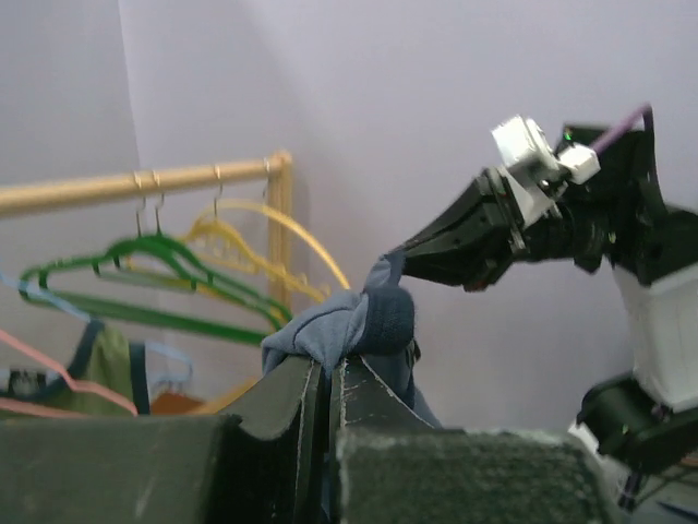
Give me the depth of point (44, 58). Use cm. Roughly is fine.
The camera is 71 cm from point (44, 58).
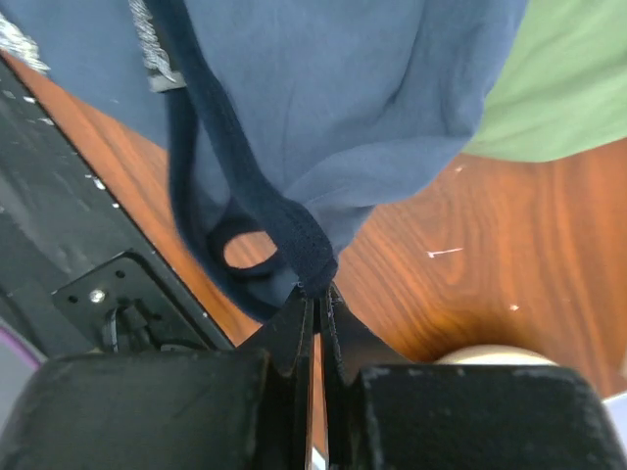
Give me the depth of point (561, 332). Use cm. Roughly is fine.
The camera is 32 cm from point (561, 332).
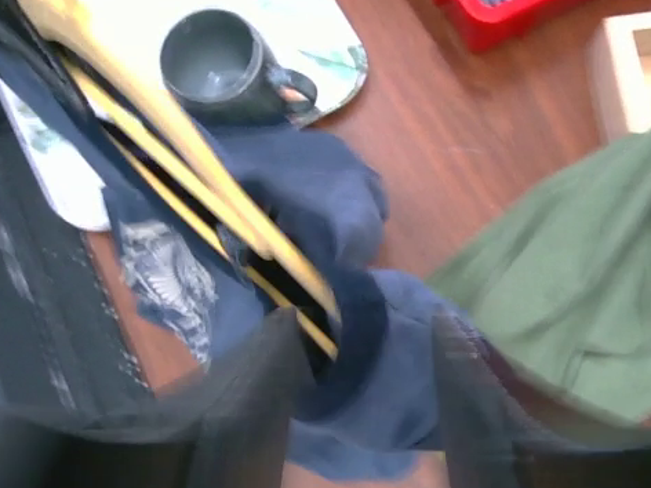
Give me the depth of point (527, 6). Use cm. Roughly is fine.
The camera is 42 cm from point (527, 6).
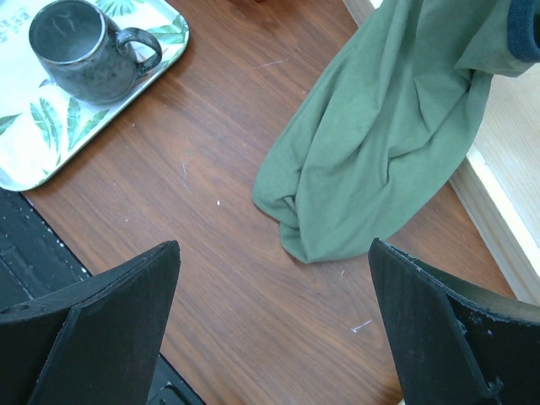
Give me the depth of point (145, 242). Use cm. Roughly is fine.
The camera is 39 cm from point (145, 242).
